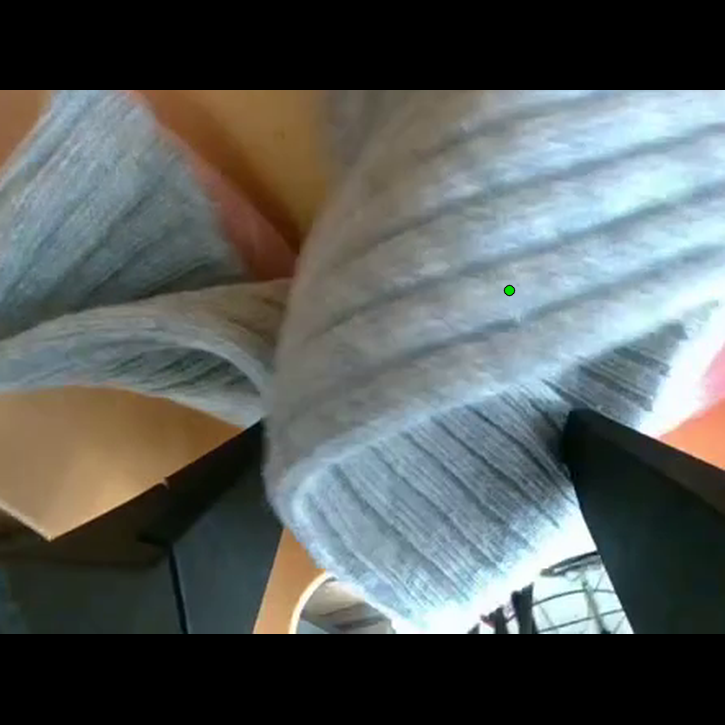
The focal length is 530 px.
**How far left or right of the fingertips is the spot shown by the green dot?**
right 7 mm

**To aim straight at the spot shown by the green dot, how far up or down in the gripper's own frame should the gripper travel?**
up 35 mm

